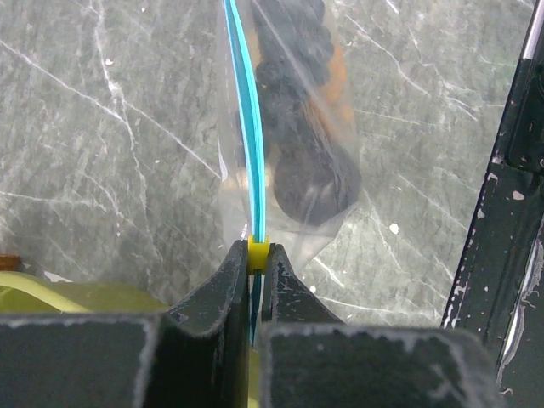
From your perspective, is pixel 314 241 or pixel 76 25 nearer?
pixel 314 241

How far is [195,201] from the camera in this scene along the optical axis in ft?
1.36

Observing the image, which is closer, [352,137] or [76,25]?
[352,137]

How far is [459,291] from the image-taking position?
369mm

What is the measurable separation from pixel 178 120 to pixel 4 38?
26.1cm

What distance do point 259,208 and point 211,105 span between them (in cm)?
31.8

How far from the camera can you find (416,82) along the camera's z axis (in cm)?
40.0

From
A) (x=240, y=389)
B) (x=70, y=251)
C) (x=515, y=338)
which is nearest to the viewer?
(x=240, y=389)

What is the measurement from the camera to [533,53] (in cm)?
38.6

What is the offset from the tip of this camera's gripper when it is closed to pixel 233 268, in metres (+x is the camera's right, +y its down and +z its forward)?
(-0.008, 0.001, -0.039)

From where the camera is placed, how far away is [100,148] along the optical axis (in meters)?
0.44

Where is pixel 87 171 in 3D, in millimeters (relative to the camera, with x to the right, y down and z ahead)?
(-217, -39, 434)

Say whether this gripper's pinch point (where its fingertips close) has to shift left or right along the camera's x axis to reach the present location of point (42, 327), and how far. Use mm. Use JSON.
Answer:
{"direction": "left", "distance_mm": 17}

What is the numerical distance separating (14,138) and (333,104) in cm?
38.8

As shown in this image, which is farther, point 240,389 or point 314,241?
point 314,241

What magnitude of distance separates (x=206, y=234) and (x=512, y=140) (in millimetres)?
338

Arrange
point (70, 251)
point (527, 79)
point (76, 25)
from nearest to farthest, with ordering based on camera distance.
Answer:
point (527, 79), point (70, 251), point (76, 25)

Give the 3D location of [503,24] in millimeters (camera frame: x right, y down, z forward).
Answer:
(255, -198, 396)

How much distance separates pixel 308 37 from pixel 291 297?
389 mm

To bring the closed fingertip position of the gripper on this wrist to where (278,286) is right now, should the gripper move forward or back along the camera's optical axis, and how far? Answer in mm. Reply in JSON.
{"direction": "back", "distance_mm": 53}

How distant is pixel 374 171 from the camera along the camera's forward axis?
1.293 feet

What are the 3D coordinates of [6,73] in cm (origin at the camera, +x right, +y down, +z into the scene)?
(-33.4, -16.4, 46.3)

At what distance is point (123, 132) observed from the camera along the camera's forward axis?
43.5cm

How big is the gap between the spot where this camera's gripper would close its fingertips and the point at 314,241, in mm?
246

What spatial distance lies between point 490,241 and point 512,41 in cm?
22.1

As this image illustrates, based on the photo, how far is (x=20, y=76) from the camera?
0.46 meters

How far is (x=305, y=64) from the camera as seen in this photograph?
40.6 centimetres
